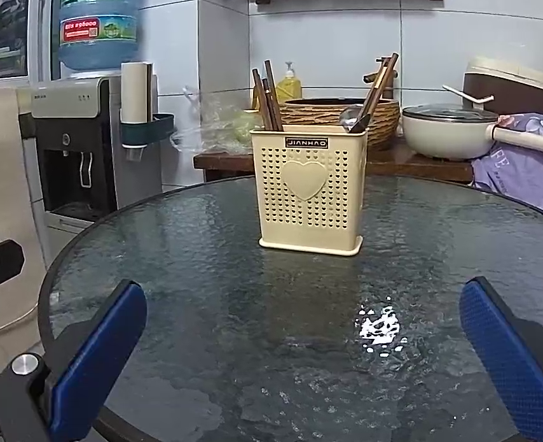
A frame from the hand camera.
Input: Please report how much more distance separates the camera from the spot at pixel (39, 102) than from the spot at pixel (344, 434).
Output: Estimated 76.8 cm.
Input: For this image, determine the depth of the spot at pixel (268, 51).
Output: Depth: 142.1 cm.
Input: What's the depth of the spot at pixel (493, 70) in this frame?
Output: The camera is 99.1 cm from the spot at pixel (493, 70).
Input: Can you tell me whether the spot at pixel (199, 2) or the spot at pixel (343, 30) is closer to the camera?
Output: The spot at pixel (199, 2), by the look of it.
